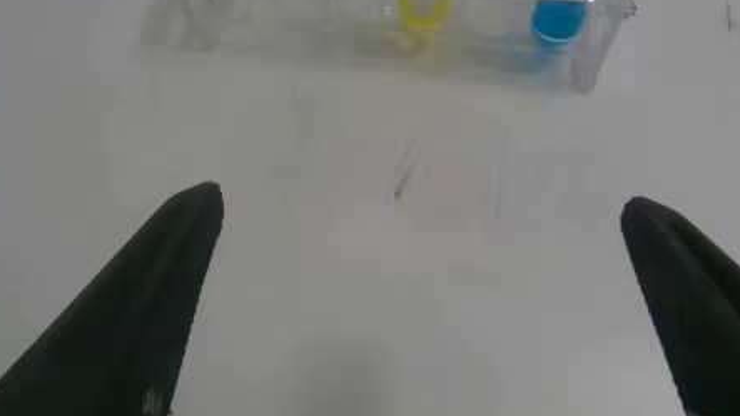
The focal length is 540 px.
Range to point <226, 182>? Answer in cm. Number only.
31.1
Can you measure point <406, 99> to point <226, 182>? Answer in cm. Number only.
11.6
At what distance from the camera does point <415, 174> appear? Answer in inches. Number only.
12.0
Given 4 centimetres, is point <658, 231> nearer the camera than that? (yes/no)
No.
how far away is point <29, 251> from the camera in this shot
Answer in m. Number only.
0.302
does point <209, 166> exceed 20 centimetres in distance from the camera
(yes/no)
Yes.
